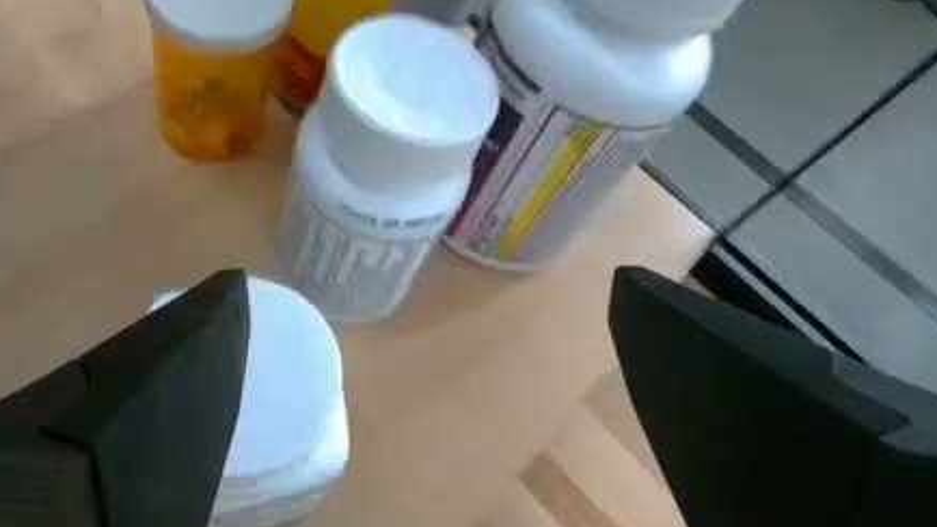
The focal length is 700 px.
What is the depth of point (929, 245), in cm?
172.4
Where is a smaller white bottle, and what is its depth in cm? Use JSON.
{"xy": [385, 158], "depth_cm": 17.2}
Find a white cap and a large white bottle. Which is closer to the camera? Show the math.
White cap: at (210, 46), depth: about 20.7 cm
Large white bottle: at (603, 42), depth: about 18.2 cm
Comparison: 18.2 < 20.7
Closer to the camera: large white bottle
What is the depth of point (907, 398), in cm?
6.4
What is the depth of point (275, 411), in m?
0.15
